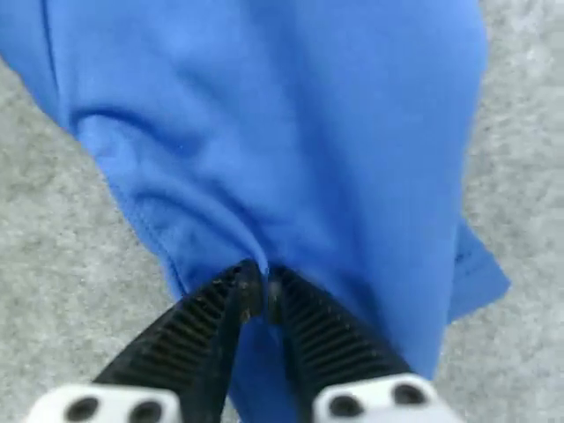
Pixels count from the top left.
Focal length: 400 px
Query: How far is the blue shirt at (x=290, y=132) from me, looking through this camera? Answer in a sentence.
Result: That's 5.0 inches.
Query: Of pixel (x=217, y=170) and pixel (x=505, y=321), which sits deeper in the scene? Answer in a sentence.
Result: I think pixel (x=505, y=321).
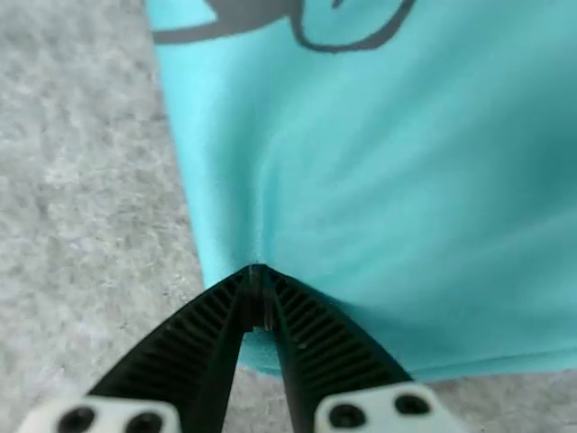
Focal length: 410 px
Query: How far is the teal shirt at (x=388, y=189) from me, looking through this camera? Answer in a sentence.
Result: That's 4.5 inches.
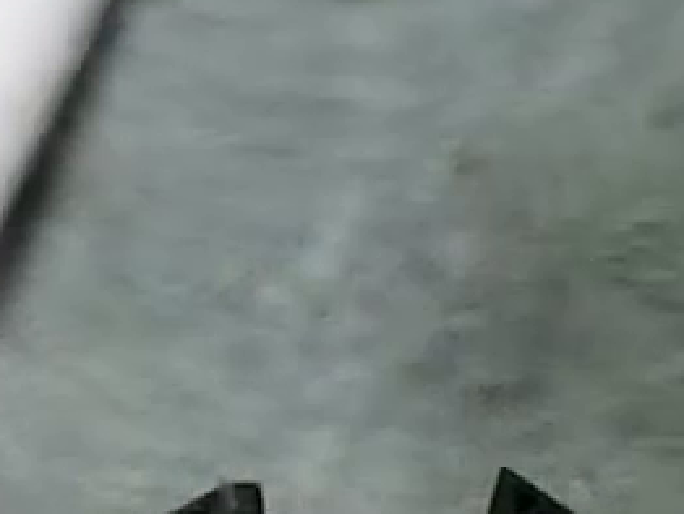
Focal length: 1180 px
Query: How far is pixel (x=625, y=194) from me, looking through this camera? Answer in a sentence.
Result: That's 6.1 inches.
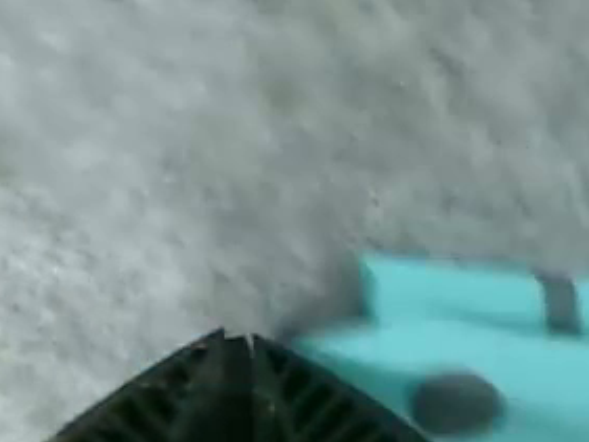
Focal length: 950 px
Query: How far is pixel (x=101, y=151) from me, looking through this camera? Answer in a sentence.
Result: That's 4.9 inches.
